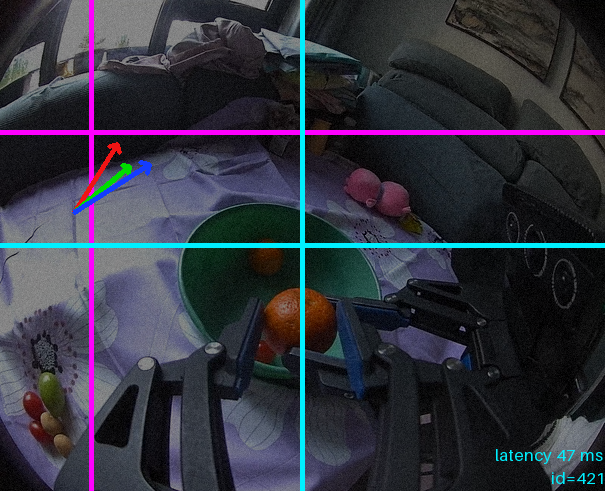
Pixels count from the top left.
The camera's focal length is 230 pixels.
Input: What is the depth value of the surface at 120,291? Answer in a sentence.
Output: The surface at 120,291 sits about 18.3 centimeters away.
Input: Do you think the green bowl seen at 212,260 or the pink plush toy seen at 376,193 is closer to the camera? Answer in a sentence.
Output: The nearer one is the green bowl.
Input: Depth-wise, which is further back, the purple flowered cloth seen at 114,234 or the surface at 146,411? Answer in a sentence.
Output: The purple flowered cloth seen at 114,234 is further away.
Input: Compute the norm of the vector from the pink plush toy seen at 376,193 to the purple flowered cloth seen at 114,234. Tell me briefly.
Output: Somewhere around 55.1 centimeters.
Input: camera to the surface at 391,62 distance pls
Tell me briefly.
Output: 72.6 centimeters from the camera.
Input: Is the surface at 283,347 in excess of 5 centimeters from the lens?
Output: Yes
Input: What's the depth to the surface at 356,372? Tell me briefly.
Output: About 7.2 centimeters from the camera.
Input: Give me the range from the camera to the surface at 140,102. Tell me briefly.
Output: About 34.8 centimeters.
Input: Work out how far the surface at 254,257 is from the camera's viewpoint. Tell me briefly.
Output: 27.7 centimeters, roughly.
